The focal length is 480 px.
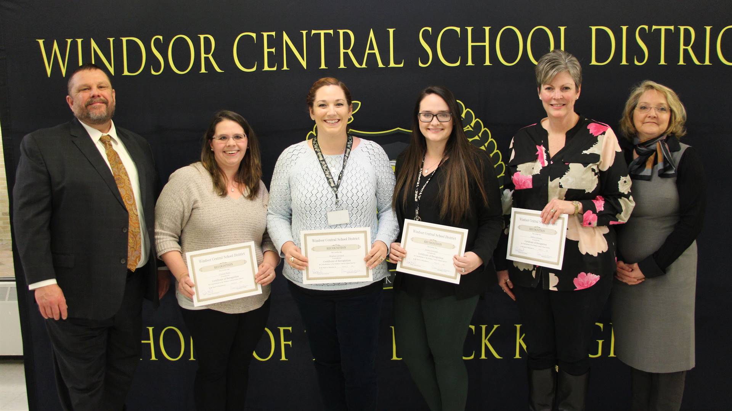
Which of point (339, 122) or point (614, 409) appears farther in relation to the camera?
point (614, 409)

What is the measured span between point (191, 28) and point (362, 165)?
1.38m

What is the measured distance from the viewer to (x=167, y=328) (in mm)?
2893

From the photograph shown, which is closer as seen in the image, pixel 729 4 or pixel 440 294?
pixel 440 294

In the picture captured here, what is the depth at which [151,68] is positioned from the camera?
2.71 m

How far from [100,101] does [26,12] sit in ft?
3.49

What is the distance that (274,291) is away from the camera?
288 centimetres

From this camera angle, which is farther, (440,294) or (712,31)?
(712,31)

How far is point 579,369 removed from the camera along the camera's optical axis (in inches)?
86.9

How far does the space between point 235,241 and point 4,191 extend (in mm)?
2527

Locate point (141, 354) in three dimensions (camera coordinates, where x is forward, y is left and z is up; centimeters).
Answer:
(242, 112, -74)

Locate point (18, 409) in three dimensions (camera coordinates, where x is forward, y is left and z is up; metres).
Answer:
(3.06, 2.20, -1.29)

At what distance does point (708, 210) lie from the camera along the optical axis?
2730 mm

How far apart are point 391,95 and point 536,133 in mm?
863

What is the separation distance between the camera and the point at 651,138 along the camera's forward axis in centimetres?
223

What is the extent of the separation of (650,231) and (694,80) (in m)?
1.07

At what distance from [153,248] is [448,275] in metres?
1.33

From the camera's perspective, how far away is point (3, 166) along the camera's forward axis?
141 inches

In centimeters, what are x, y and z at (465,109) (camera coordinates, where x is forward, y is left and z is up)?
(271, -55, 54)

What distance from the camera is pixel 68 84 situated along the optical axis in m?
2.38

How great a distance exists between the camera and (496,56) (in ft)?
8.74
